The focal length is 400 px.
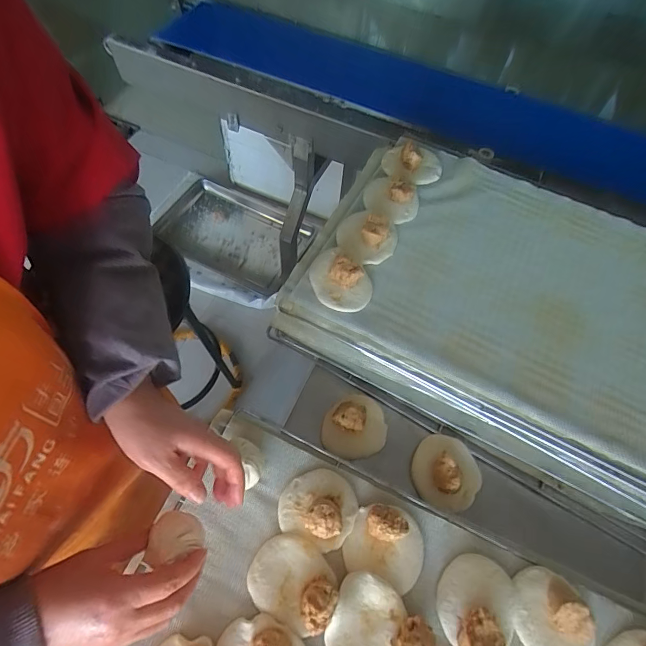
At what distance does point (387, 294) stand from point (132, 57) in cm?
91.4

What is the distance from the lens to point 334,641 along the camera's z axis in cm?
41.5

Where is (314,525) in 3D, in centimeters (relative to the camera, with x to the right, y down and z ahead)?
(-0.9, 22.2, 44.3)

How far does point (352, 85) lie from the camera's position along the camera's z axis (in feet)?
3.343

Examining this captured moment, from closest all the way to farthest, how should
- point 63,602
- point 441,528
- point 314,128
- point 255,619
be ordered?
1. point 63,602
2. point 255,619
3. point 441,528
4. point 314,128

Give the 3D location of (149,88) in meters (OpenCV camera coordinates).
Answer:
(-0.455, -0.619, 1.054)

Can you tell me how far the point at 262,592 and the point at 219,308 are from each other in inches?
48.45

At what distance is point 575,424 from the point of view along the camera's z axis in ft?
1.578

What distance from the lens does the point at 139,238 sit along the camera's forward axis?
0.383 metres

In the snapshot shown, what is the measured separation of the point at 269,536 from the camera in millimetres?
462

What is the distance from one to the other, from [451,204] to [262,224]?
121.9cm

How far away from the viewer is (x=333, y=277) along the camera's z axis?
1.802 feet

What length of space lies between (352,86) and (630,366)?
89.0cm

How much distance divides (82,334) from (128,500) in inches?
10.57

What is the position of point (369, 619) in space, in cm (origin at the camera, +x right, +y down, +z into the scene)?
(4.9, 31.3, 42.5)

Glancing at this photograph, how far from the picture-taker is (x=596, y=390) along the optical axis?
0.499m

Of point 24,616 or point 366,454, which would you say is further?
point 366,454

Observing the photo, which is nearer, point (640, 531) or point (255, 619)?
point (255, 619)

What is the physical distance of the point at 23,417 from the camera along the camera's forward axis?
26.4 cm

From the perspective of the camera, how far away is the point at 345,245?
58.2 centimetres

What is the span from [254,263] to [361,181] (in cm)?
103.7

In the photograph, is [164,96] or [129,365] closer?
[129,365]

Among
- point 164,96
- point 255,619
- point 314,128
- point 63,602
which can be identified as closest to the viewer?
point 63,602
